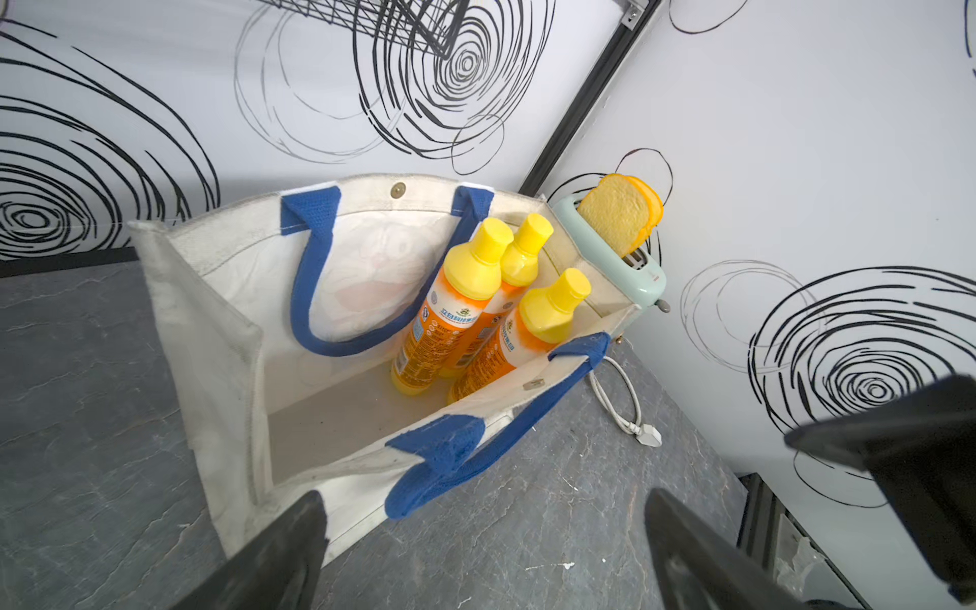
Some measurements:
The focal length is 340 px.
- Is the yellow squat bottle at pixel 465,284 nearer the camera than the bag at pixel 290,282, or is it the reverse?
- The bag
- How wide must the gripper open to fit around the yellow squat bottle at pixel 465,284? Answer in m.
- 0.050 metres
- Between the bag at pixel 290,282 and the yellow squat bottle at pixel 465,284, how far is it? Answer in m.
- 0.130 metres
